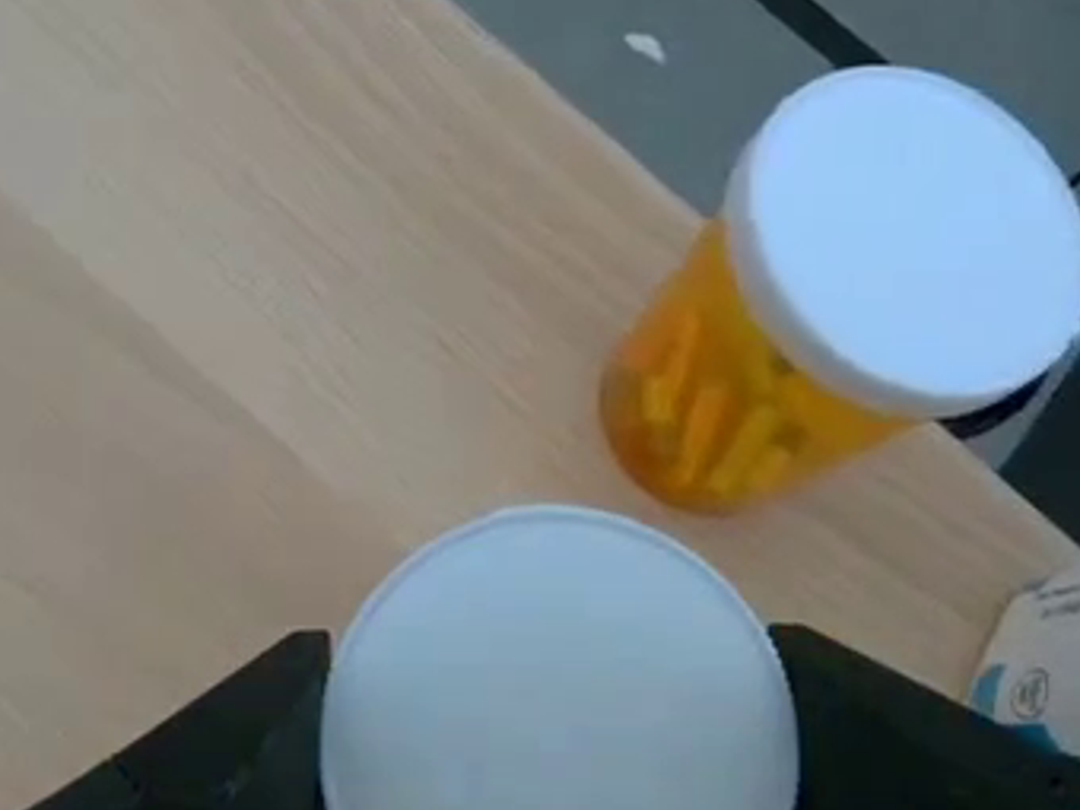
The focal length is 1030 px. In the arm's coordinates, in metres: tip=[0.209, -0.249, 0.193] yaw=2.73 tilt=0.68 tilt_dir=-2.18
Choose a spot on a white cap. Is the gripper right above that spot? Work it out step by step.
White cap: pixel (560, 729)
Spot straight below the gripper: (542, 667)
Gap right in the image: about -0.001 m
Gap up in the image: about -0.008 m
Image right, in the arm's axes = (cos(yaw), sin(yaw)) = (cos(2.73), sin(2.73)) = (-0.916, 0.400)
Image up, in the arm's axes = (-sin(yaw), cos(yaw)) = (-0.400, -0.916)
Move = gap right * image right + gap up * image up = -0.001 * (-0.916, 0.400) + (-0.008) * (-0.400, -0.916) = (0.004, 0.007) m
New position = tip + move = (0.209, -0.249) + (0.004, 0.007) = (0.213, -0.242) m
Length of the move = sqrt(0.004^2 + 0.007^2) = 0.008 m
Lined up (within 0.02 m)? 0.008 < 0.02, so yes
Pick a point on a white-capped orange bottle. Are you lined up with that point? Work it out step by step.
White-capped orange bottle: pixel (871, 300)
Spot straight below the gripper: (542, 667)
Gap right in the image: about 0.038 m
Gap up in the image: about 0.041 m
Image right, in the arm's axes = (cos(yaw), sin(yaw)) = (cos(2.73), sin(2.73)) = (-0.916, 0.400)
Image up, in the arm's axes = (-sin(yaw), cos(yaw)) = (-0.400, -0.916)
Move = gap right * image right + gap up * image up = 0.038 * (-0.916, 0.400) + 0.041 * (-0.400, -0.916) = (-0.051, -0.022) m
New position = tip + move = (0.209, -0.249) + (-0.051, -0.022) = (0.158, -0.271) m
Length of the move = sqrt((-0.051)^2 + (-0.022)^2) = 0.056 m
Lined up (within 0.02 m)? 0.056 >= 0.02, so no
